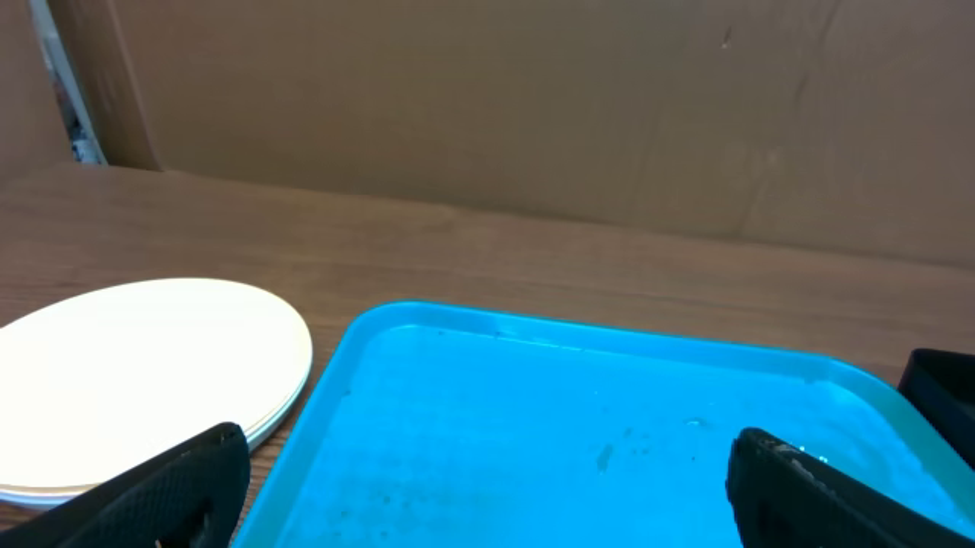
Q: Compute the distance from the fingertips to the white plate seen at (157, 358). Use m. Answer in a sentence.
A: The white plate seen at (157, 358) is located 0.318m from the end effector's fingertips.
Q: How far does the hand need to go straight ahead to be even with the tray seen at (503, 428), in m? Answer in a sentence.
A: The fingertips would draw level with the tray after a forward move of 0.165m.
